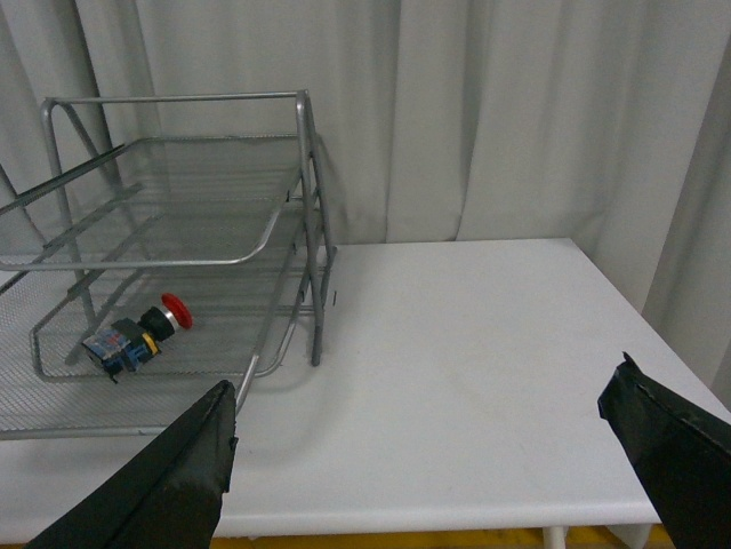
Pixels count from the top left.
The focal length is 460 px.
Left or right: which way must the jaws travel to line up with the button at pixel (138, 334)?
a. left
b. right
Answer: a
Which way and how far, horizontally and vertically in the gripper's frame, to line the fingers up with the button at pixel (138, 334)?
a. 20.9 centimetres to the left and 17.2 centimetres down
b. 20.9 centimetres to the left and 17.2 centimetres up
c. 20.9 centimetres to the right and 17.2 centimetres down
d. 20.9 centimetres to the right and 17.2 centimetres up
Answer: a
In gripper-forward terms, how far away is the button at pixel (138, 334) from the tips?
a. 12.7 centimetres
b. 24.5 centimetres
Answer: b
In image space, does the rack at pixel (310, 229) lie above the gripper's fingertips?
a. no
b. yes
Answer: b
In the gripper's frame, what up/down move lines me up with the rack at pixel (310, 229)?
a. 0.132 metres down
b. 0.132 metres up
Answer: a
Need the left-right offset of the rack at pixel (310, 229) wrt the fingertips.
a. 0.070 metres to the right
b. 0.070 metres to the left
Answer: b
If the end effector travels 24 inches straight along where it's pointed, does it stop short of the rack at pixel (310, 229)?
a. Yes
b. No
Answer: b
